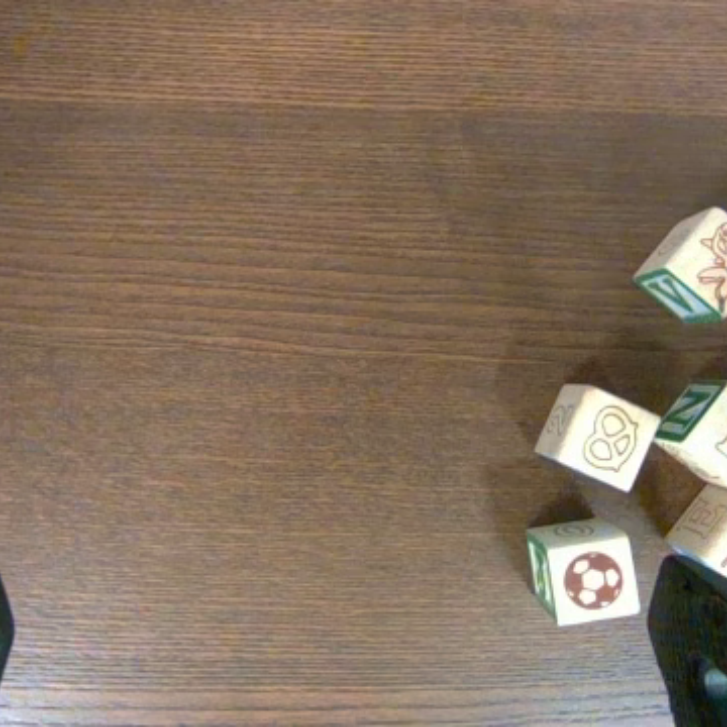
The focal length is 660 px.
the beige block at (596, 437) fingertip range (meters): 0.174
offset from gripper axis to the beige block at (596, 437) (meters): right by 0.096; down by 0.057
